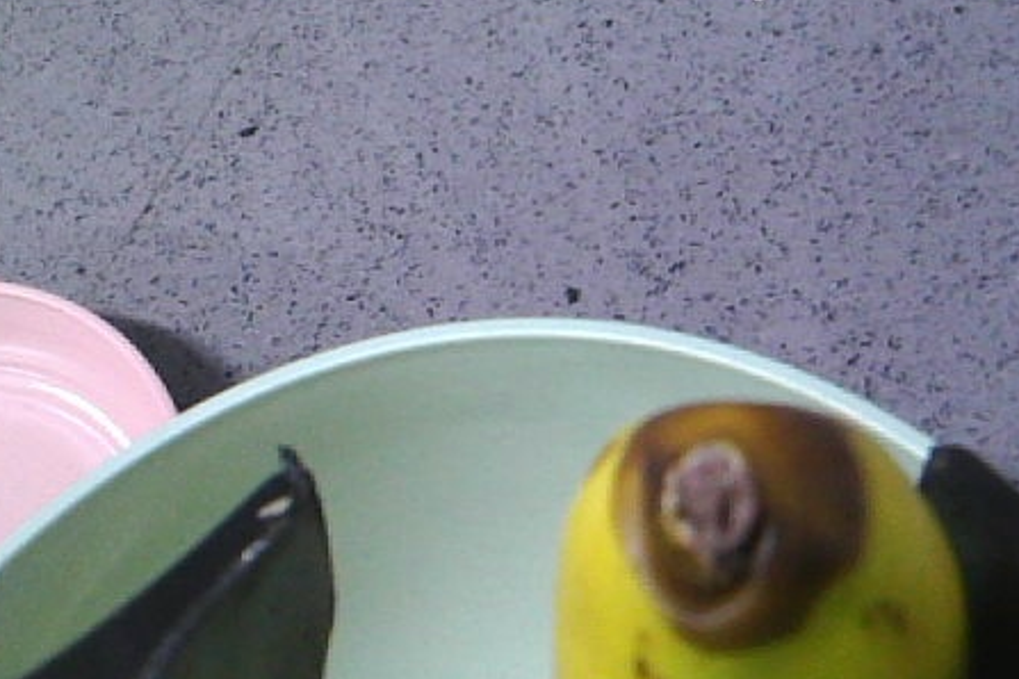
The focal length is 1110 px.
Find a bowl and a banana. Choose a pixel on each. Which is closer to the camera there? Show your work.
Bowl: pixel (447, 438), depth ≈ 19.0 cm
Banana: pixel (762, 632), depth ≈ 7.5 cm
Comparison: 7.5 < 19.0
Closer to the camera: banana
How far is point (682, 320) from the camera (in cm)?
28.6
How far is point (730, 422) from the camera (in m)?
0.083
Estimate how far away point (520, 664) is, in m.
0.215
